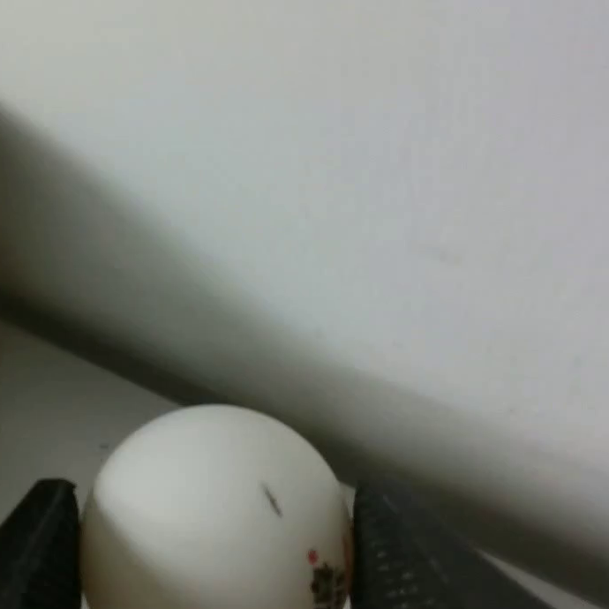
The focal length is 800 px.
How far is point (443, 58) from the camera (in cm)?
8.8
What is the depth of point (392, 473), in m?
0.189
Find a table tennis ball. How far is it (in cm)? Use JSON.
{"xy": [216, 537], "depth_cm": 9.9}
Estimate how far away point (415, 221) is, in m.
0.114
